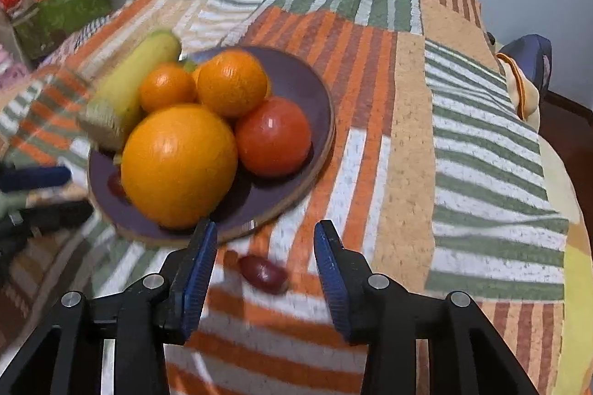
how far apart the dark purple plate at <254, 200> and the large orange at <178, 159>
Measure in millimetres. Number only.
56

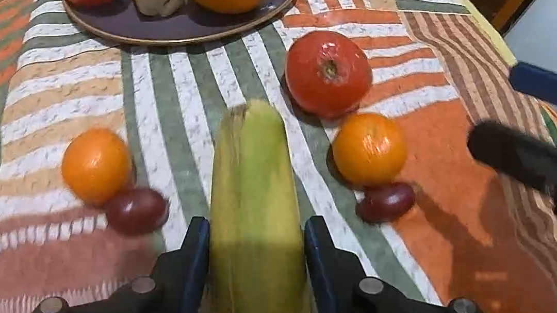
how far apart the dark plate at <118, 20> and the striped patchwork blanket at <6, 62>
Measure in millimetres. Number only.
90

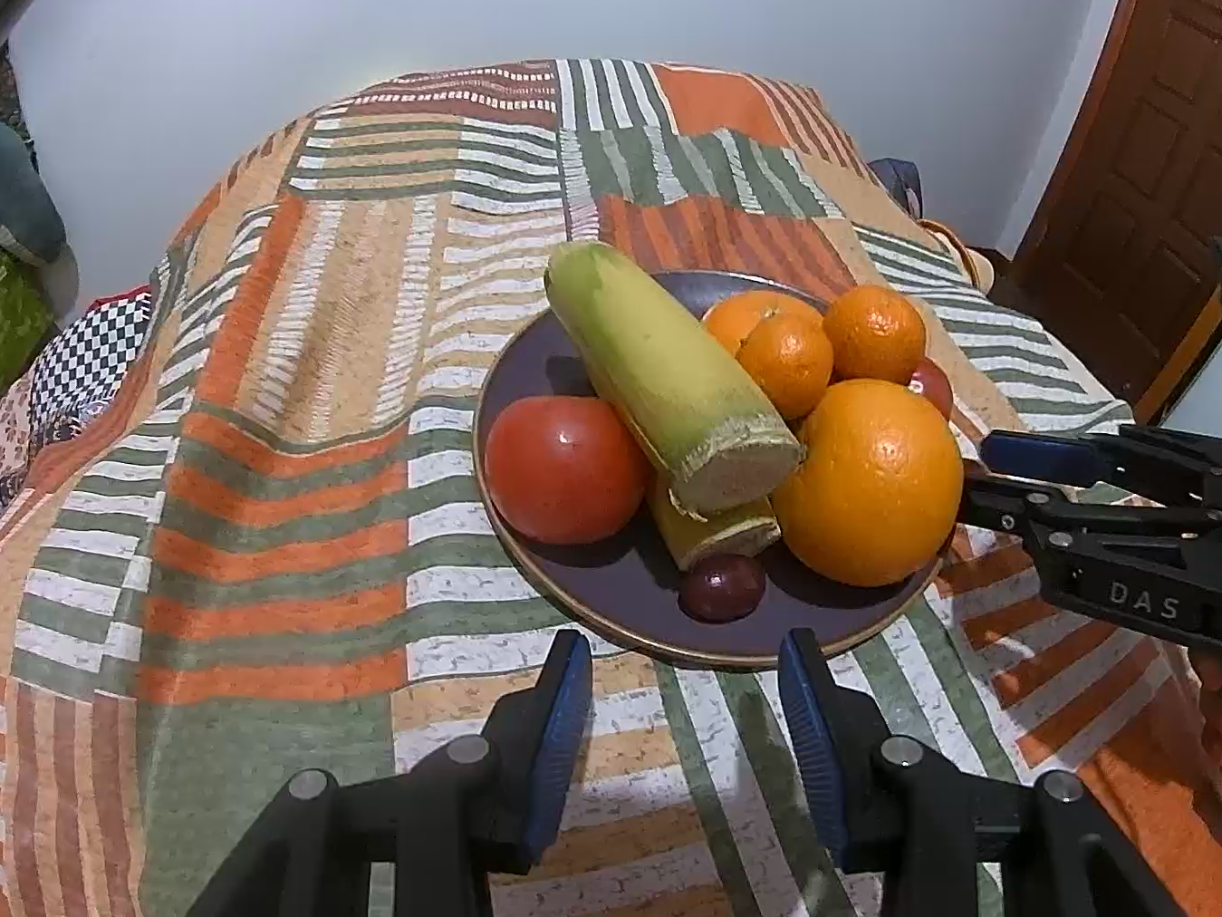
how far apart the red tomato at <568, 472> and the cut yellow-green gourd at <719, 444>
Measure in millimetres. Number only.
47

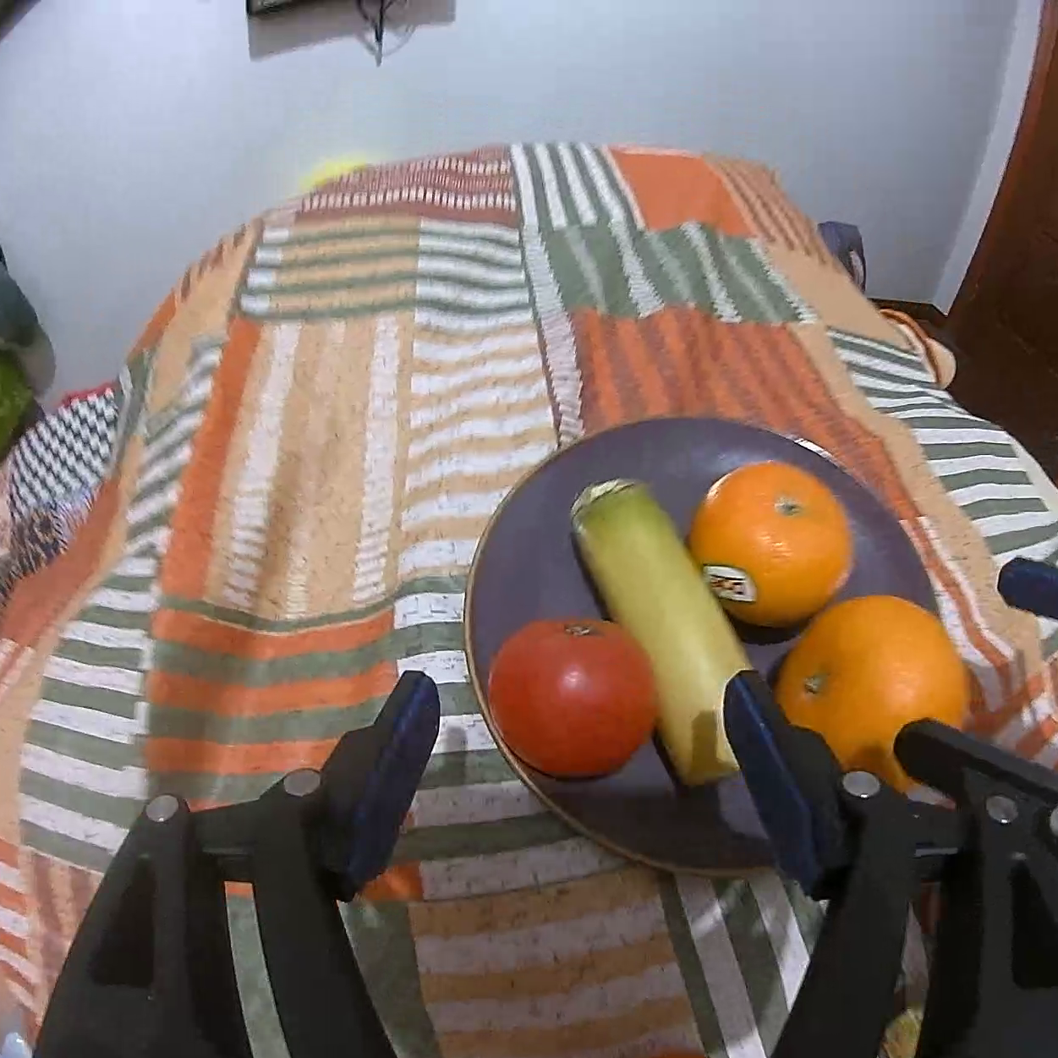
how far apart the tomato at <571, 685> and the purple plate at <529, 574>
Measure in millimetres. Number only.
67

